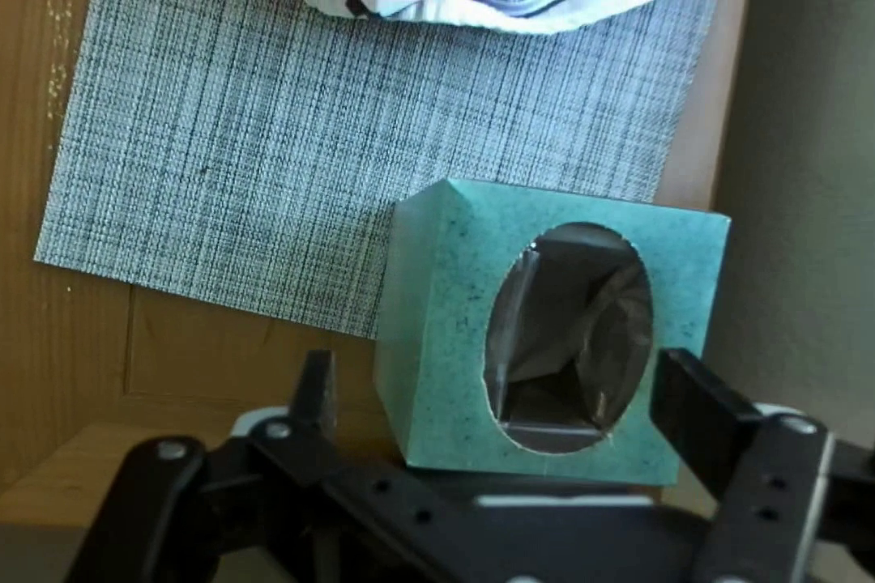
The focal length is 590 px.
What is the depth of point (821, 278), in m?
0.347
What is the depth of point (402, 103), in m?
0.331
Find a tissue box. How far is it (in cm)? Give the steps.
Pixel: (548, 284)
Opposite edges: (525, 473), (563, 193)
Size in the image = sqrt((563 - 525)^2 + (473 - 193)^2) = 283 px
True size ≈ 10.5 cm
Distance from the camera = focal length * true size / size in the image = 590 * 10.5 / 283 = 21.9 cm
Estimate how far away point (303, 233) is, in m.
0.335
